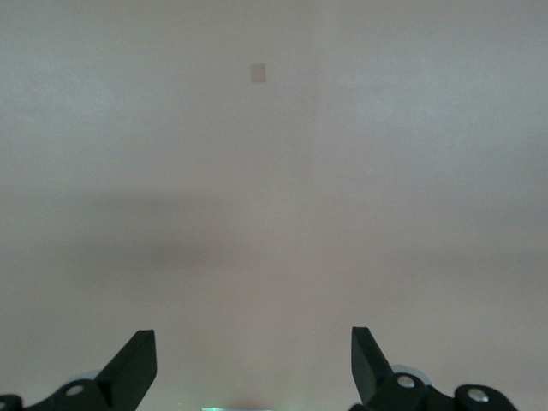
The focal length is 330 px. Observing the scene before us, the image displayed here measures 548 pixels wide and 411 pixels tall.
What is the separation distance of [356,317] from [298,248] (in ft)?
0.574

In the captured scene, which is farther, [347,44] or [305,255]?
[305,255]

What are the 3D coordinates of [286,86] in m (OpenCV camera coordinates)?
(0.016, -0.198, 0.537)

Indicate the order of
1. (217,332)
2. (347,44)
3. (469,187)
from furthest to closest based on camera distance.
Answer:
(217,332), (469,187), (347,44)

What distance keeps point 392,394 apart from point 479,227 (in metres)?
0.586

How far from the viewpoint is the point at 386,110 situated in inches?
21.45

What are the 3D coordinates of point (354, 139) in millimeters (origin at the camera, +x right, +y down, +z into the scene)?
(130, -116, 555)

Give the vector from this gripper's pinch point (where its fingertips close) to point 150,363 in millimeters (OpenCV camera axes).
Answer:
(-46, 6, -19)

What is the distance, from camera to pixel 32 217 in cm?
57.8

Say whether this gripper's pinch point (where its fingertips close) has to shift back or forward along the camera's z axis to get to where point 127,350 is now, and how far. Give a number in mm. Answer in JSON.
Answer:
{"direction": "back", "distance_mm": 35}

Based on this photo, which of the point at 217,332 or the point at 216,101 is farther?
the point at 217,332

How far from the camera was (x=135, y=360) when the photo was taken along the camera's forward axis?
129 millimetres

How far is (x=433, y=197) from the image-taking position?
576mm

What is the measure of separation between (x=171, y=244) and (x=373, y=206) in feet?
1.190

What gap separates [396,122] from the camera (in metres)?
0.549

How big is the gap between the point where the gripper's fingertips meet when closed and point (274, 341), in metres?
0.504

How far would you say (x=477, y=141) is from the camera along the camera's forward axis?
1.823 ft

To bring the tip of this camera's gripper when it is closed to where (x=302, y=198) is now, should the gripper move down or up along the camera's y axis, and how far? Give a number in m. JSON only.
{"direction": "up", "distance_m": 0.081}

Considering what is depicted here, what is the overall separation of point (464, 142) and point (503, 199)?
12.7cm

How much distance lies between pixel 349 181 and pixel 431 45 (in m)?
0.248

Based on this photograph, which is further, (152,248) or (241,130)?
(152,248)

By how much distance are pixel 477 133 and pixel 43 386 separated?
0.931 m

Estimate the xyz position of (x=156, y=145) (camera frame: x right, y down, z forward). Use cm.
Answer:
(-20.2, -10.8, 55.5)

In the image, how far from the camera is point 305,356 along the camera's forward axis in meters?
0.638

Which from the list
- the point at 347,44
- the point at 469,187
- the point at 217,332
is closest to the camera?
the point at 347,44

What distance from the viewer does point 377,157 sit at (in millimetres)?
561

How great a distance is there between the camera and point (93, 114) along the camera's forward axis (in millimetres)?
544
